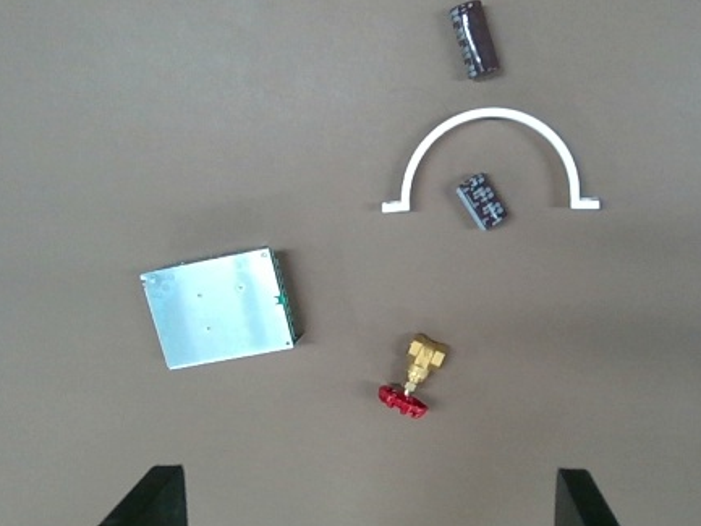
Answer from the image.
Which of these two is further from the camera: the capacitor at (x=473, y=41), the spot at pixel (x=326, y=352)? spot at pixel (x=326, y=352)
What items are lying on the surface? Two capacitors, a white arch-shaped piece, a silver metal box, and a brass valve.
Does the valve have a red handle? Yes, it does.
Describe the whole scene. Several hardware and electronic parts are spread out on a plain grey-brown surface. A flat silver metal box is on the left, a brass valve with a red handwheel is below the middle, and a white arch with two dark cylindrical capacitors near it is at the upper right. Two dark gripper fingers show at the bottom edge.
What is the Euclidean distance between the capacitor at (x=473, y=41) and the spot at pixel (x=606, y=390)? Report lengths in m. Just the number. 0.359
